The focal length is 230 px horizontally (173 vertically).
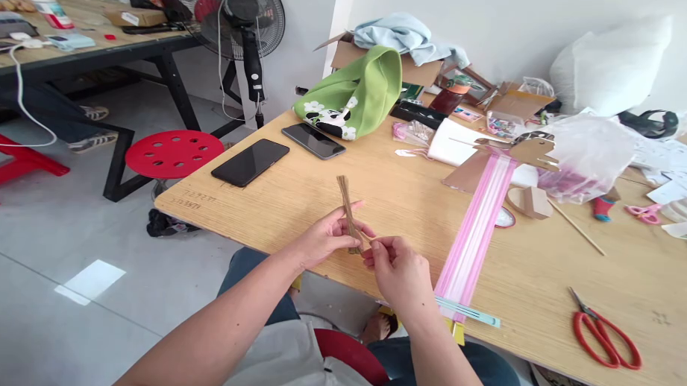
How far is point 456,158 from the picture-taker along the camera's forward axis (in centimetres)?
61.3

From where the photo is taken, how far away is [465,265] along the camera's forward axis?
0.382m

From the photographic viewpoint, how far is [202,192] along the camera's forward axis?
0.407 metres

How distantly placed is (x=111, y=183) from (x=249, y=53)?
101.2 centimetres

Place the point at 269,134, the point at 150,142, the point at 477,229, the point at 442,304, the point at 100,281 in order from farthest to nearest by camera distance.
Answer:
1. the point at 100,281
2. the point at 150,142
3. the point at 269,134
4. the point at 477,229
5. the point at 442,304

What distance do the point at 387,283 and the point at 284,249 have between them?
0.139m

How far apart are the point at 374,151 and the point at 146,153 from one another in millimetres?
816

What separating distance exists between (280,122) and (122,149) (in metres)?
0.894

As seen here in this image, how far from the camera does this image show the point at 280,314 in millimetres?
502

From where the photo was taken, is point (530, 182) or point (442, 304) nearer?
point (442, 304)

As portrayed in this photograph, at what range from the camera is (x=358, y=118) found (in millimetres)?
549

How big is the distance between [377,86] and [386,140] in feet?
0.602

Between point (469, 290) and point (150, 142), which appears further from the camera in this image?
point (150, 142)

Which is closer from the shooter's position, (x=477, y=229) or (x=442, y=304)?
(x=442, y=304)

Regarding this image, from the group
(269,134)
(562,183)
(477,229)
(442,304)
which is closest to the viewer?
(442,304)

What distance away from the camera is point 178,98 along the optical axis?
1.030 metres

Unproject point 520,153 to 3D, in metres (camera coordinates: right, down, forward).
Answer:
(0.299, -0.092, 0.418)

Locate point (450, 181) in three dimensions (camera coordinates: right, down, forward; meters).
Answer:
(0.238, -0.035, 0.545)

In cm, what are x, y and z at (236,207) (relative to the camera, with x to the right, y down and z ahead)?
(-18.8, 3.3, 40.1)

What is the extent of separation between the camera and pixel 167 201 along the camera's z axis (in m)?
0.382

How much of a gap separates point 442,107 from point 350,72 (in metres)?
0.362

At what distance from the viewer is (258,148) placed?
1.859 meters

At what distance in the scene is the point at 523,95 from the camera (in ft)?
2.510
